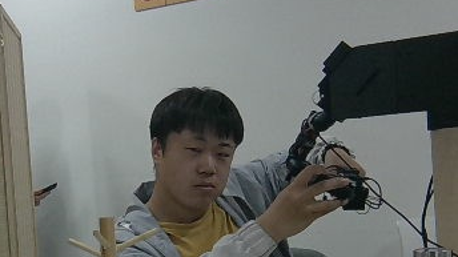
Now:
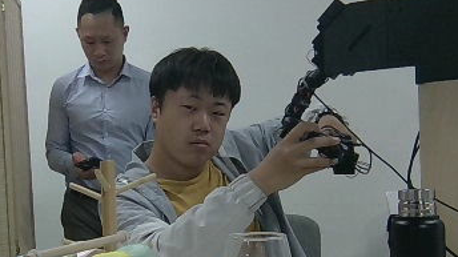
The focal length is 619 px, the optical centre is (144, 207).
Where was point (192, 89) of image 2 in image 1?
[197, 131]
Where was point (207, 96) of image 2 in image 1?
[211, 138]
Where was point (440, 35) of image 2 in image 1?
[452, 79]
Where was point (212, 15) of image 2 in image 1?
[215, 41]
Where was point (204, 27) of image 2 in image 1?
[207, 53]
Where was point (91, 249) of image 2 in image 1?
out of view
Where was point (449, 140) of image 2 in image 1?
out of view
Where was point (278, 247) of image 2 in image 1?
out of view
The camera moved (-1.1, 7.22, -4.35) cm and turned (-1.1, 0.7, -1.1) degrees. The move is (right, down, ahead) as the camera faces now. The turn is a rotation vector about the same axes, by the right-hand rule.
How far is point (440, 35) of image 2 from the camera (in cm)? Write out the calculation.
Same point in image 1: (452, 79)
Lens distortion: small
Corrected for the turn = (452, 79) rotated by (1.1, -0.7, 1.1) degrees = (446, 73)
Parallax in y = 73 - 35 = 38 px
Pixels from centre = 73 - 207 = -134 px
Depth = (focal length · move down - pixels from centre · move ahead) / parallax = (619 · 7.22 - (-134) · (-4.35)) / 38 = (4469.18 - 582.9) / 38 = 3886.28 / 38 = 102.3 cm
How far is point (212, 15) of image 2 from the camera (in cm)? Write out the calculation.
Same point in image 1: (215, 41)
Lens distortion: small
Corrected for the turn = (215, 41) rotated by (1.1, -0.7, 1.1) degrees = (211, 30)
Parallax in y = 30 - 15 = 15 px
Pixels from centre = 30 - 207 = -177 px
Depth = (focal length · move down - pixels from centre · move ahead) / parallax = (619 · 7.22 - (-177) · (-4.35)) / 15 = (4469.18 - 769.95) / 15 = 3699.23 / 15 = 246.6 cm
